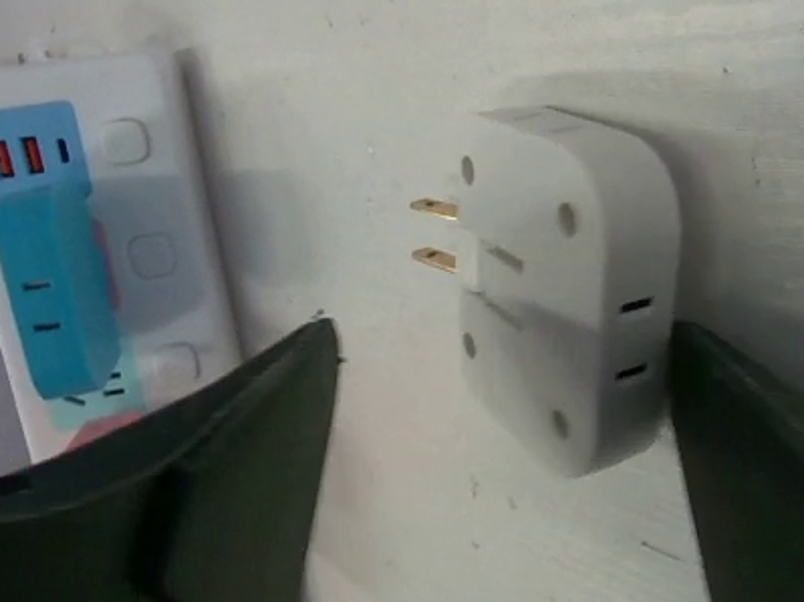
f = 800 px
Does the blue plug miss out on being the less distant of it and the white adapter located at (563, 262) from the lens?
yes
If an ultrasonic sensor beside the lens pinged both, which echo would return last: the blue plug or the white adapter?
the blue plug
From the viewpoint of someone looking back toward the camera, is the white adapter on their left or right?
left
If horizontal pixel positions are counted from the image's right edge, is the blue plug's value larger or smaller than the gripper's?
larger
